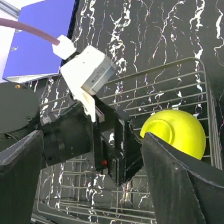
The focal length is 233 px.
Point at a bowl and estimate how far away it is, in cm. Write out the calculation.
Location: (179, 132)
Edges: (148, 119), (205, 140)
Apparent span = sqrt((205 - 148)^2 + (140 - 119)^2) = 61 px
Physical span: about 9.5 cm
Distance = focal length * physical span / apparent span = 233 * 9.5 / 61 = 36.3 cm
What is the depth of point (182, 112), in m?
0.38
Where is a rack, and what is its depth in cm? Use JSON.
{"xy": [168, 87], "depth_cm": 47.0}
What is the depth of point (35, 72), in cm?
79.1
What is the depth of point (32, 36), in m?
0.86
